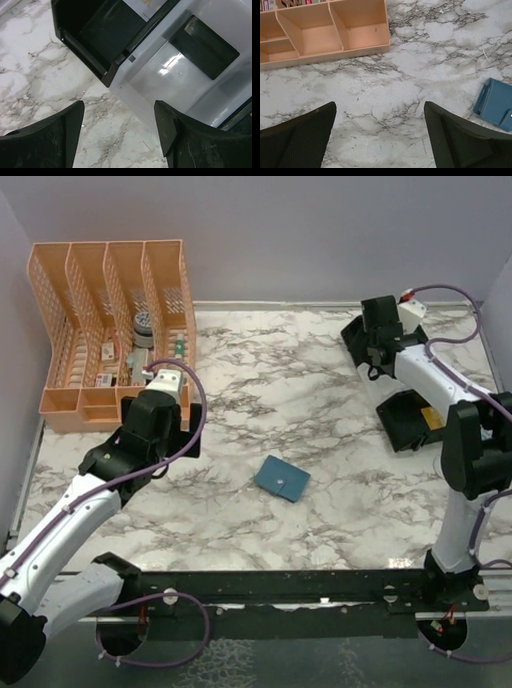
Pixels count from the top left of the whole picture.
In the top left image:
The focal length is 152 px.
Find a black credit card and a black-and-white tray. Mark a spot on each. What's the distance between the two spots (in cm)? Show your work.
Black credit card: pixel (204, 47), depth ≈ 22.6 cm
Black-and-white tray: pixel (152, 80), depth ≈ 24.3 cm
Gap across the image ≈ 9.0 cm
Depth gap = 24.3 − 22.6 = 1.7 cm
Distance = √(gap across the image² + depth gap²) = √(9.0² + 1.7²) = 9.2 cm
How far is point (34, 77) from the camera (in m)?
0.28
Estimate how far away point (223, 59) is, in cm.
22.1
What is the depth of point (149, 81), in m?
0.24
